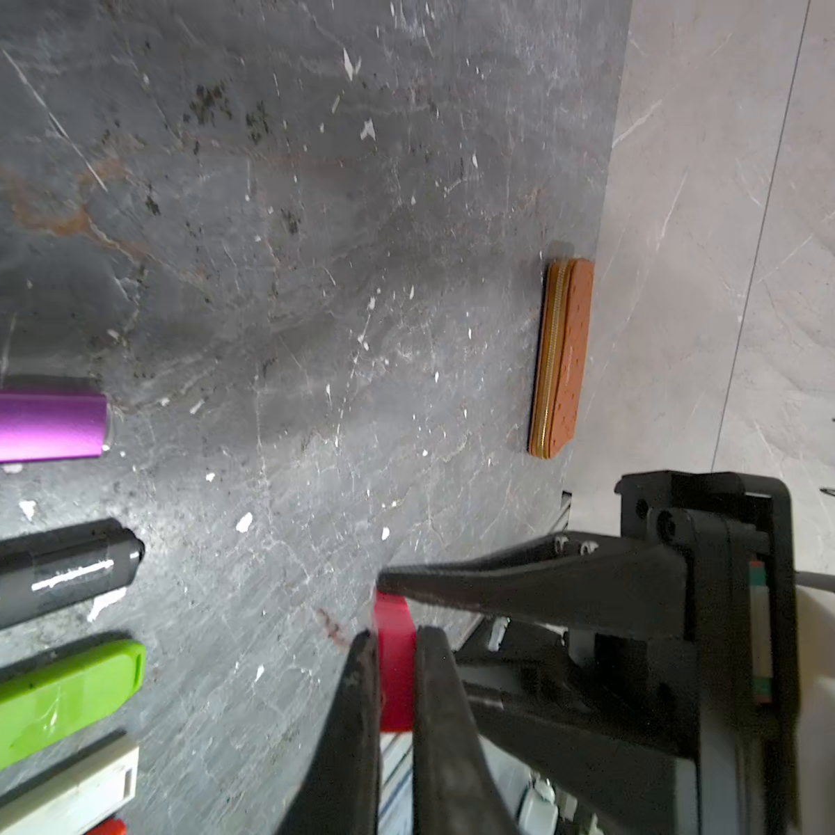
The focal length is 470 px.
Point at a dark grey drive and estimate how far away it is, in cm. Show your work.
Pixel: (21, 585)
Edge pixels: (5, 539), (29, 620)
Size in pixels = √((29 - 5)² + (620 - 539)²) = 84 px
True size ≈ 2.1 cm
Distance = focal length × true size / size in pixels = 470 × 2.1 / 84 = 11.8 cm
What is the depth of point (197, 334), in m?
0.16
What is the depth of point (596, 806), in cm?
10.6
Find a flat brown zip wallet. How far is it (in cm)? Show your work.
Pixel: (560, 360)
Edge pixels: (551, 458), (571, 257)
Size in pixels = √((571 - 551)² + (458 - 257)²) = 202 px
True size ≈ 19.4 cm
Distance = focal length × true size / size in pixels = 470 × 19.4 / 202 = 45.1 cm
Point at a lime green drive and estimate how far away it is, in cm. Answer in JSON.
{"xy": [16, 722], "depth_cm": 12.4}
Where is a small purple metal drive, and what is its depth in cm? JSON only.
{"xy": [30, 426], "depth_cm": 11.6}
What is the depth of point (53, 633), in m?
0.14
